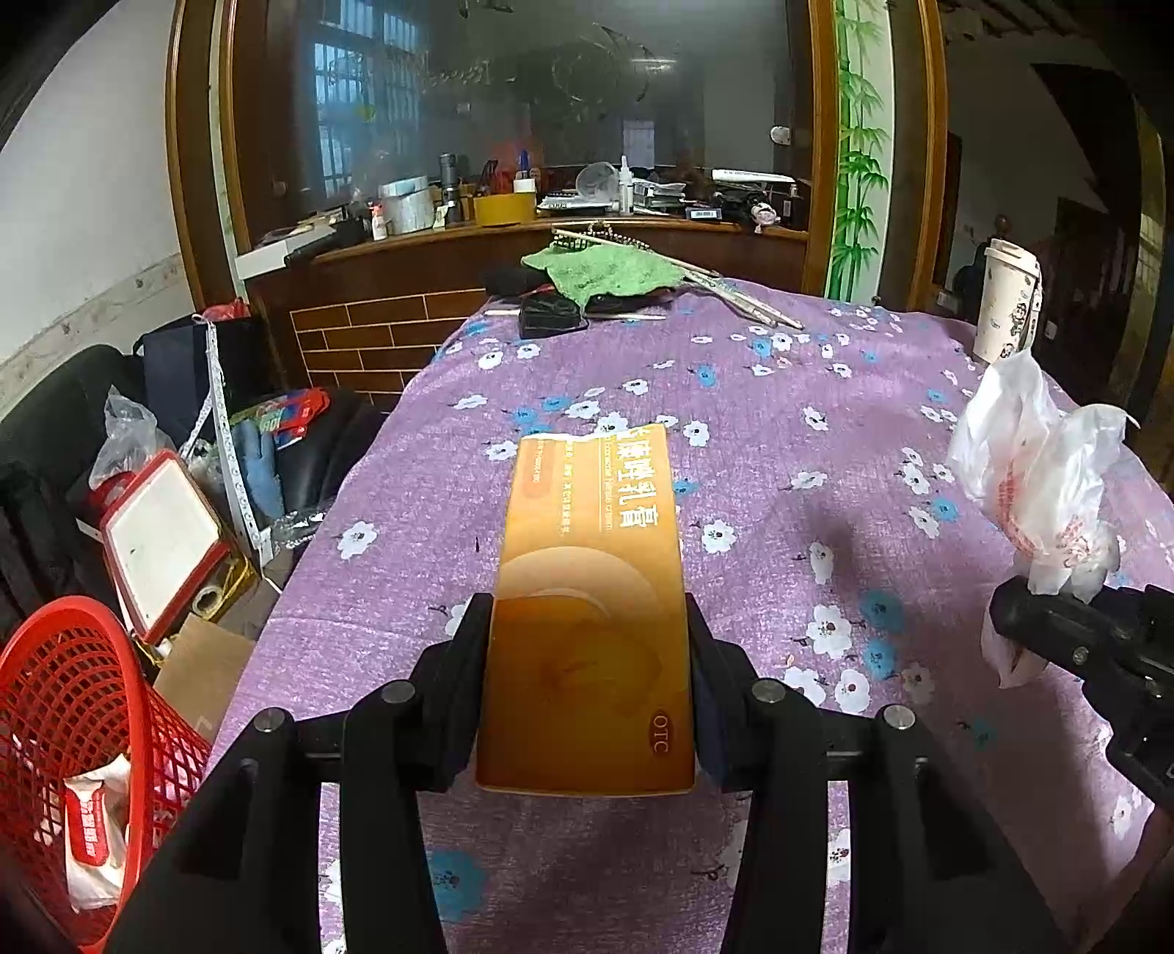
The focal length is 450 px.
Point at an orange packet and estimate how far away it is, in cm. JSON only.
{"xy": [585, 700], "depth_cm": 8.8}
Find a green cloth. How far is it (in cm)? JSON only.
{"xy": [601, 269], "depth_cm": 44.0}
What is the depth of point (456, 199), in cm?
74.3
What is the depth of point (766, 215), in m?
0.575
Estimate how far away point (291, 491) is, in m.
0.677
